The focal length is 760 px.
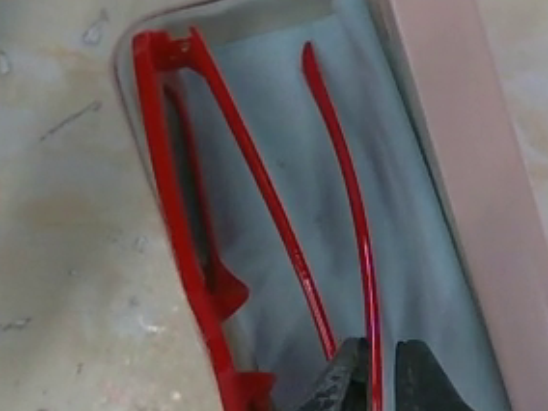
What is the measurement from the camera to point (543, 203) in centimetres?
20.8

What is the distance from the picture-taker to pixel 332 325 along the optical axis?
0.206 metres

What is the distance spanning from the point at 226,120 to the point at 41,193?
0.054 m

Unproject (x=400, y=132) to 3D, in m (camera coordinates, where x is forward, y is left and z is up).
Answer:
(0.187, -0.032, 0.018)

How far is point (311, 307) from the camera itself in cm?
20.4

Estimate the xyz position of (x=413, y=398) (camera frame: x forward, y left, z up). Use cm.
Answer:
(10.7, -2.0, -2.8)

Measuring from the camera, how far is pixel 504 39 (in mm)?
209

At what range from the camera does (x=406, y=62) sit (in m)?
0.129

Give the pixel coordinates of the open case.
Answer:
(452, 134)

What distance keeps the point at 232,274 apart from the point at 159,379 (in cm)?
3.5

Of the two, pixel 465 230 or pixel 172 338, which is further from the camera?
pixel 172 338

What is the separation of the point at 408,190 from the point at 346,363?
0.227 feet

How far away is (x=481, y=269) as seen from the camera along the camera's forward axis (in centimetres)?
12.6

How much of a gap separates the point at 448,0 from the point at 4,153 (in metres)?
0.134

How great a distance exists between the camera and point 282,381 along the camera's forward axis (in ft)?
0.680

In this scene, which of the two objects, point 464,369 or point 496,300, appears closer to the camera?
point 496,300

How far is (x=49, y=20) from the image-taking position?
0.214 meters
